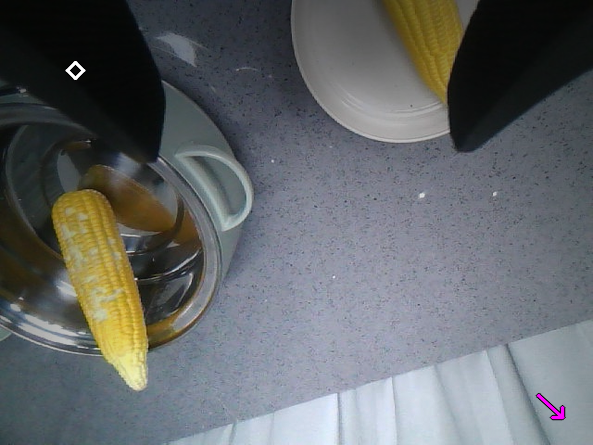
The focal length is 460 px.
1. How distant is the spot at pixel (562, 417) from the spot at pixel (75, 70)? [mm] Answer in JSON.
{"result_mm": 552}
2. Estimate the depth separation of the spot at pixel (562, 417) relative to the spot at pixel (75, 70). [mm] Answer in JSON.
{"result_mm": 403}
